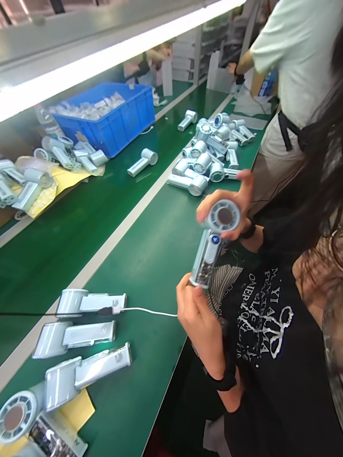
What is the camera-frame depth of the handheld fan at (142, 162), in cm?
64.5
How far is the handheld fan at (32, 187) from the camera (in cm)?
50.9
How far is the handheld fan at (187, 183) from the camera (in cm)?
57.2
